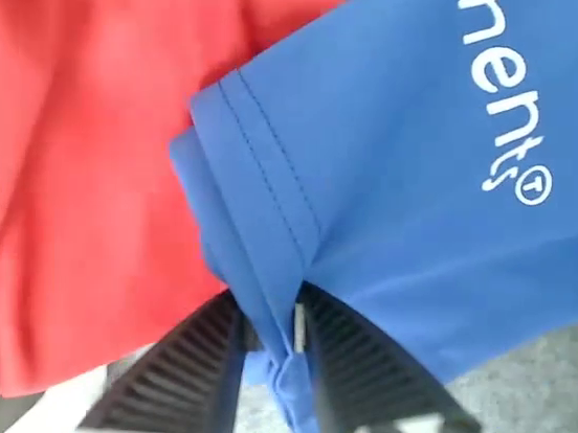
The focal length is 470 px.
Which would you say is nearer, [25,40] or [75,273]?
[25,40]

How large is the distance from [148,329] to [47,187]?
5.4cm

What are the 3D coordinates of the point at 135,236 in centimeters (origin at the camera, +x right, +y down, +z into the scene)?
(-4.7, 0.6, 14.6)

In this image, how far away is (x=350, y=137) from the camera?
0.423ft

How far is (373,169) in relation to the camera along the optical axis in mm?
135

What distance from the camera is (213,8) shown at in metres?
0.135

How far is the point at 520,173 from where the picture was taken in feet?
0.487

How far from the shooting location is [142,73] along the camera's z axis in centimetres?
13.5

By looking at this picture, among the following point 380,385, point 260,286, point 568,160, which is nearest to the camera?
point 380,385

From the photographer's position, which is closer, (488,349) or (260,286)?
(260,286)

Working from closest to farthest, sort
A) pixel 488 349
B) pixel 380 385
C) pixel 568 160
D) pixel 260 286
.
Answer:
pixel 380 385, pixel 260 286, pixel 568 160, pixel 488 349

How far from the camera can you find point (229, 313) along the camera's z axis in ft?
0.379

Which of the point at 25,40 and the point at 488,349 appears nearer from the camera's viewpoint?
the point at 25,40

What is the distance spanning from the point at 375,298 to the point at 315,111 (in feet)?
0.210

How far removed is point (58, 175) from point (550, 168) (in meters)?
0.148

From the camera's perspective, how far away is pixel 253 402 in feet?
0.689

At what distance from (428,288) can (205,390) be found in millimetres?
91

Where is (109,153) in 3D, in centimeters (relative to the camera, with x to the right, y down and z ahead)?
(-5.2, -1.8, 13.7)

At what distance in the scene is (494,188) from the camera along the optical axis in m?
0.148

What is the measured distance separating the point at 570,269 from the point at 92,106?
16.6cm

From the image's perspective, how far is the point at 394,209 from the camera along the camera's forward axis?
14.0 centimetres

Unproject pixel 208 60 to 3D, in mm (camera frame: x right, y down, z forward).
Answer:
(-24, -46, 140)

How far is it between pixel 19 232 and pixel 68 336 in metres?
0.034
